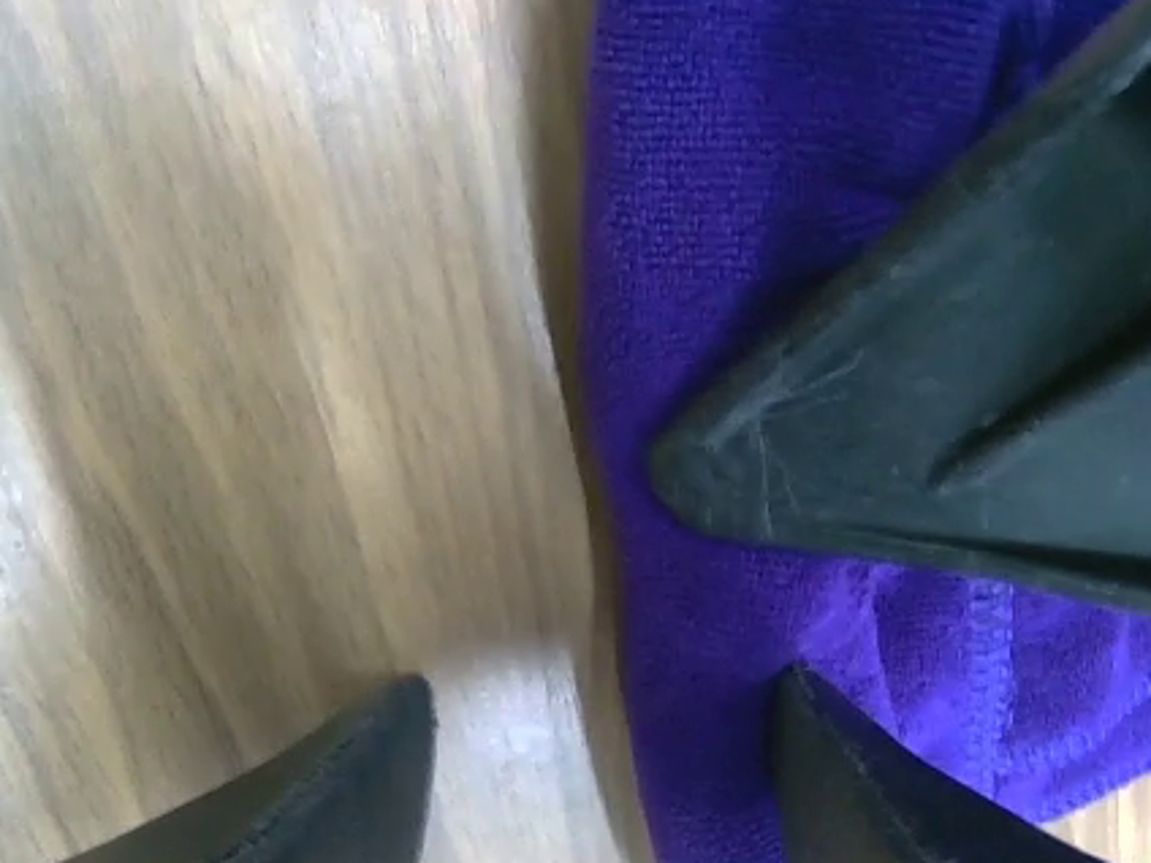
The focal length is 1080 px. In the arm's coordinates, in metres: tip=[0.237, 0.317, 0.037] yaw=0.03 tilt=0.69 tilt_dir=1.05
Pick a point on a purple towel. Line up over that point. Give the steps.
Purple towel: pixel (802, 55)
Going straight down, the gripper lands at: (571, 669)
Offset right in the image ≈ 0.016 m
Offset up in the image ≈ 0.080 m
Image right, in the arm's axes = (cos(yaw), sin(yaw)) = (cos(0.03), sin(0.03)) = (1.000, 0.030)
Image up, in the arm's axes = (-sin(yaw), cos(yaw)) = (-0.030, 1.000)
Move = offset right · image right + offset up · image up = 0.016 · (1.000, 0.030) + 0.080 · (-0.030, 1.000) = (0.014, 0.080) m
Goal = tip + move = (0.237, 0.317) + (0.014, 0.080) = (0.251, 0.397) m
Length of the move = √(0.014² + 0.080²) = 0.081 m
Lined up already (within 0.02 m)? 0.081 ≥ 0.02, so no
